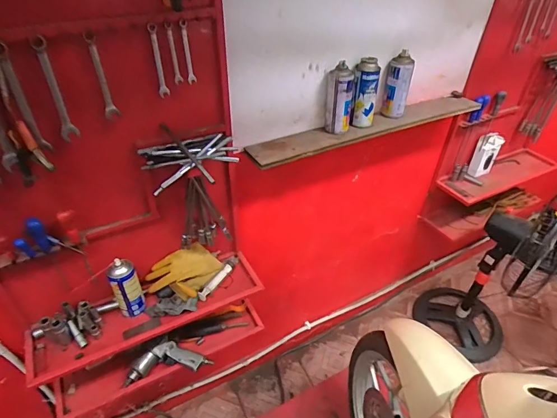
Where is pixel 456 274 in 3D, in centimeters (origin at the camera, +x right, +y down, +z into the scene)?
(93.4, 34.1, 197.2)

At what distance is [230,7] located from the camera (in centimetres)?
73.7

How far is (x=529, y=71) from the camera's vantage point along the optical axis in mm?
1356

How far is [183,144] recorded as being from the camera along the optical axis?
0.796 m

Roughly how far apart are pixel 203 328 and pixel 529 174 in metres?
1.400

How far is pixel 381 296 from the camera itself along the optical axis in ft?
5.960

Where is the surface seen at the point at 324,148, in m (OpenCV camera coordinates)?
(0.119, -0.156, 0.979)

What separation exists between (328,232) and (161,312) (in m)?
0.633

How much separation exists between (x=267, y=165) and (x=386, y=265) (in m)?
0.999

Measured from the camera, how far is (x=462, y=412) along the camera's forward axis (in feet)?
2.209

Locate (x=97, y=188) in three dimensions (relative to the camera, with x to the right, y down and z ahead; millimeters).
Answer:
(-392, -44, 816)

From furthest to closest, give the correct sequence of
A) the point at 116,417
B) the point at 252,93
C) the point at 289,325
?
the point at 289,325 > the point at 116,417 > the point at 252,93

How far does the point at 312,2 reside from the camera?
83.3 cm

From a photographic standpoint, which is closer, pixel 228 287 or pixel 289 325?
pixel 228 287

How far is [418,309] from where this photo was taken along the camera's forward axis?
1780 millimetres

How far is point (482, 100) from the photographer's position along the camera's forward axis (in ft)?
4.160

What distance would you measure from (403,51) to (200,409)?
1362 millimetres

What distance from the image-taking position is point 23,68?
59.7 cm

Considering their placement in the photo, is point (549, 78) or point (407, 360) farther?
point (549, 78)

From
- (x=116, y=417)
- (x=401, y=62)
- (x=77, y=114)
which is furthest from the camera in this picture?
(x=116, y=417)

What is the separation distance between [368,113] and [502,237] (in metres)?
0.761

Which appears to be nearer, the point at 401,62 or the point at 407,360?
the point at 407,360

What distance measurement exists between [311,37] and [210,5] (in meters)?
0.256
